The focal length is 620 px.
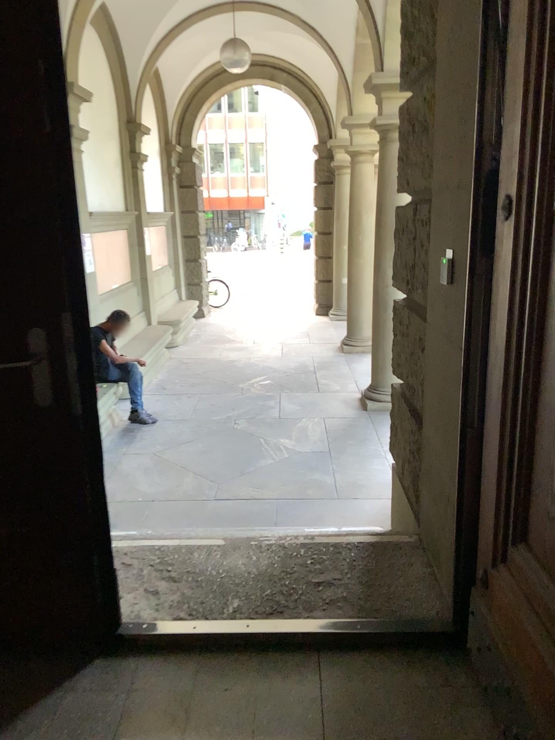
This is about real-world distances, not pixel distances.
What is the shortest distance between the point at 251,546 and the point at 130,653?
2.34 ft

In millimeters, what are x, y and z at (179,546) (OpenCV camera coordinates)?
(-427, 811, 2703)

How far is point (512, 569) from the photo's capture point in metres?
1.61

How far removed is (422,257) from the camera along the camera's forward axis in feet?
9.18

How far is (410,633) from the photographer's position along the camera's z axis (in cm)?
211

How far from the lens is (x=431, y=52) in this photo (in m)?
2.60

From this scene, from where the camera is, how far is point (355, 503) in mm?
4621

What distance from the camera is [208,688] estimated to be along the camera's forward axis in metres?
1.93

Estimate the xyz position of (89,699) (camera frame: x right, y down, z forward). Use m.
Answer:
(-0.57, 1.04, 1.89)

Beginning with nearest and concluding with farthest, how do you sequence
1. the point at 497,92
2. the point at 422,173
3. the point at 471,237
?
1. the point at 497,92
2. the point at 471,237
3. the point at 422,173

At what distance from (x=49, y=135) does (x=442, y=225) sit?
1.56 m

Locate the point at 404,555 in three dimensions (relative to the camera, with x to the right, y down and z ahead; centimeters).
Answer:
(53, 80, 256)

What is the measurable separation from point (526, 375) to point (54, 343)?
4.30 ft

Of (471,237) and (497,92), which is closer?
(497,92)

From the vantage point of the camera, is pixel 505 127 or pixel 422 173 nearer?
pixel 505 127

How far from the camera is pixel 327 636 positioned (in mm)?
2109

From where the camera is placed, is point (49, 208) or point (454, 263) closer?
point (49, 208)

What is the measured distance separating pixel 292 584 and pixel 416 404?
3.65ft

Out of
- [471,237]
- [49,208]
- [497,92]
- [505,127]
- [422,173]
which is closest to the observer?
[505,127]

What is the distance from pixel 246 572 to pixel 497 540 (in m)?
1.14

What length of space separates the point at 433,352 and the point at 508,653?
113 cm

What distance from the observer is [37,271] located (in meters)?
1.78

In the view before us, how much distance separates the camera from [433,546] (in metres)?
2.50
